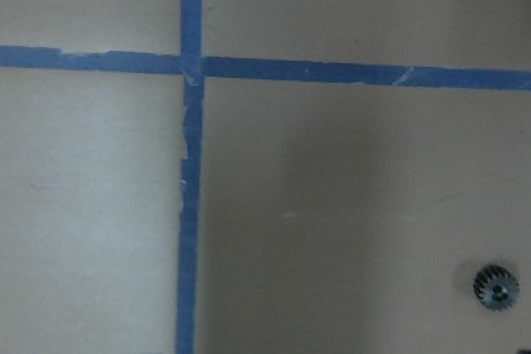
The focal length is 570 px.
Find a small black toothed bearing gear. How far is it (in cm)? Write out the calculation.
Location: (495, 287)
Endpoints: (479, 271), (512, 304)
Span in pixels = sqrt((512 - 479)**2 + (304 - 271)**2) = 47 px
Physical span ~ 2.5 cm
Depth = focal length * physical span / span in pixels = 570 * 2.5 / 47 = 30.3 cm
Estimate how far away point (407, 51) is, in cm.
28.0
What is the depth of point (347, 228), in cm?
29.8
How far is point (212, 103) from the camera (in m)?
0.283
